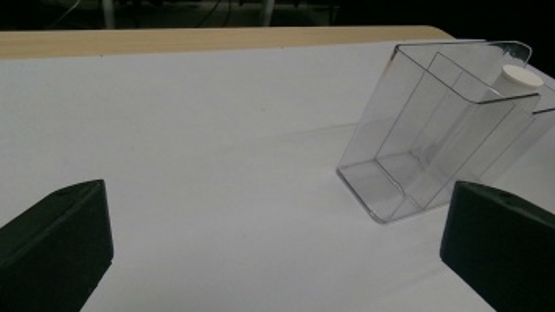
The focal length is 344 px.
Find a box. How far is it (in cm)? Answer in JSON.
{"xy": [446, 130], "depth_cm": 18.5}
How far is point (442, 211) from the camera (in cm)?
26.2
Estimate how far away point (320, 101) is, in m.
0.338
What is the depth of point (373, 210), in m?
0.245
